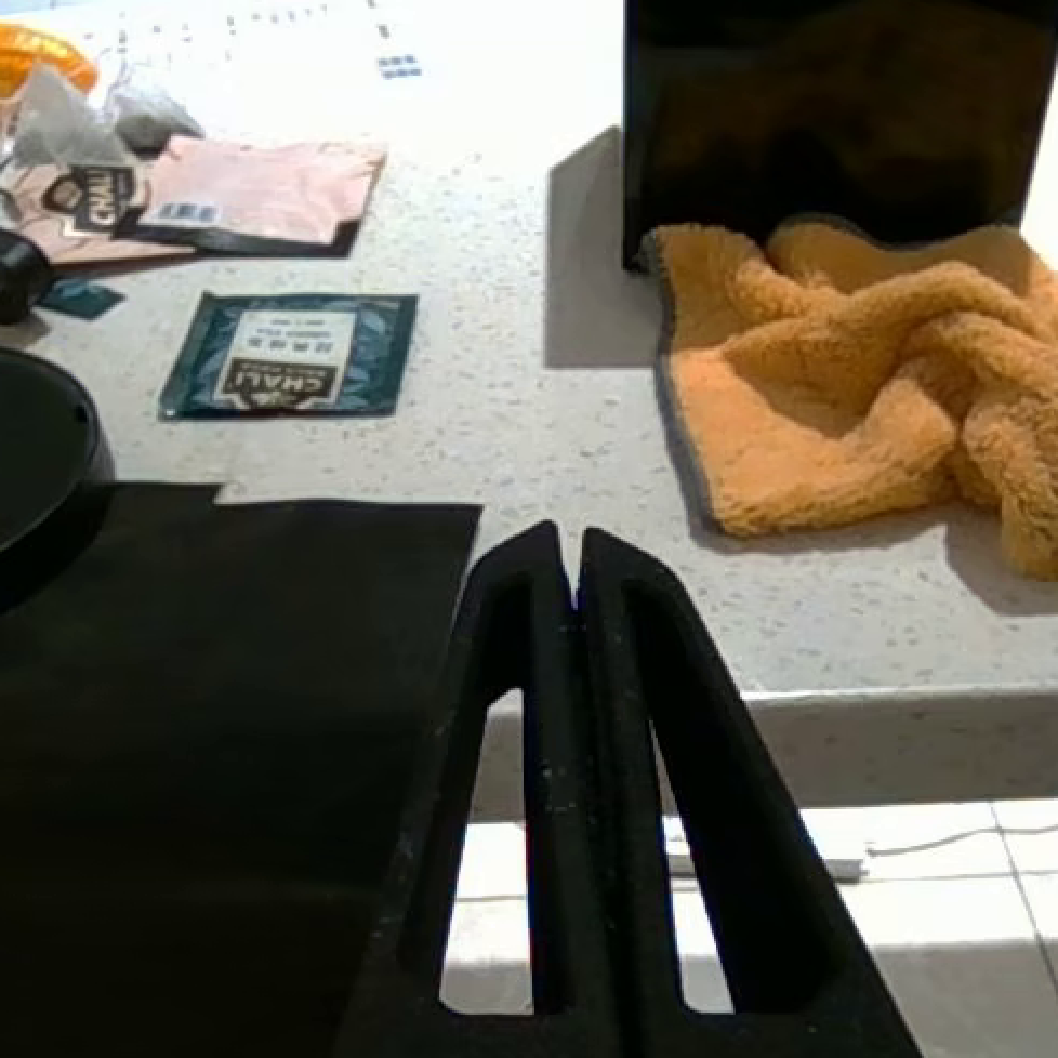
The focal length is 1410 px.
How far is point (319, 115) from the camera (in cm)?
61.2
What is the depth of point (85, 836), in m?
0.323
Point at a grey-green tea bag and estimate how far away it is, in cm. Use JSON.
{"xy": [288, 349], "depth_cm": 45.0}
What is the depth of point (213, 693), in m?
0.331
